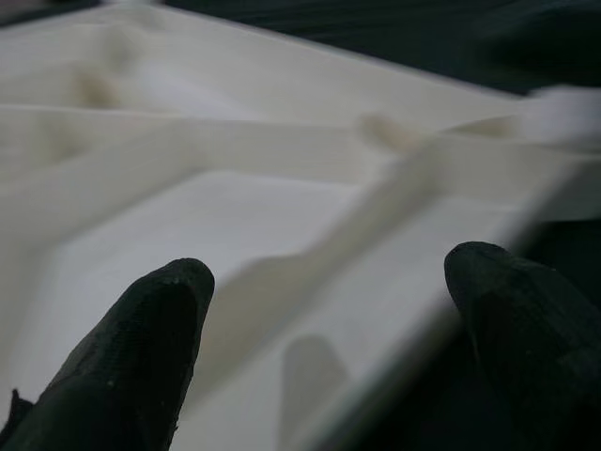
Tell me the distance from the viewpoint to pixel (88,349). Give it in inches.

2.5 inches

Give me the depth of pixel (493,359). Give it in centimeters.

7.8 centimeters

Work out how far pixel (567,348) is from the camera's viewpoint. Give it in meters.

0.061 meters

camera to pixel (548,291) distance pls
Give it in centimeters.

7.0 centimeters

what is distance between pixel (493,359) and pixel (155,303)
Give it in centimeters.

6.8 centimeters

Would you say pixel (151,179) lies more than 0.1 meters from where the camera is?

yes

